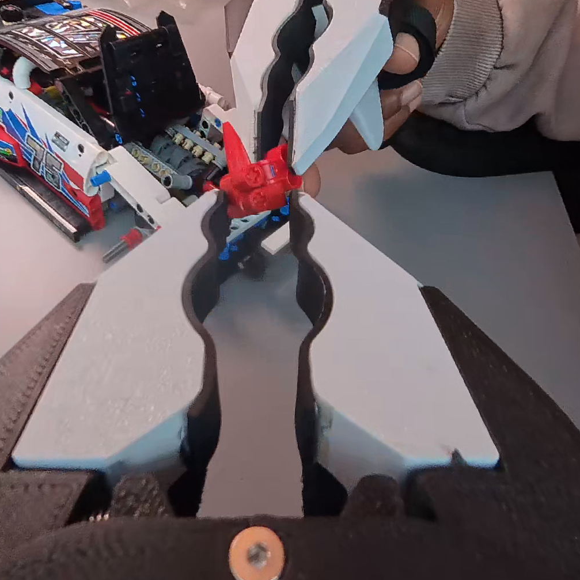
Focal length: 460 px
(1) Point <178, 386> is how far from the camera?
Solution: approx. 7.5 centimetres
(2) checking depth order, point <218, 242> or point <26, 439> nearer the camera?
Solution: point <26, 439>
(3) Is point <450, 125> at less than 15 centimetres from the camera? Return a boolean.
Solution: false
(4) Point <452, 385> — depth?
Solution: approx. 7.9 centimetres
(5) What's the spatial distance between point <450, 125> and point <218, 242>?
Solution: approx. 26.5 centimetres
(6) Let me know the depth of point <315, 502>.
Solution: approx. 18.0 centimetres
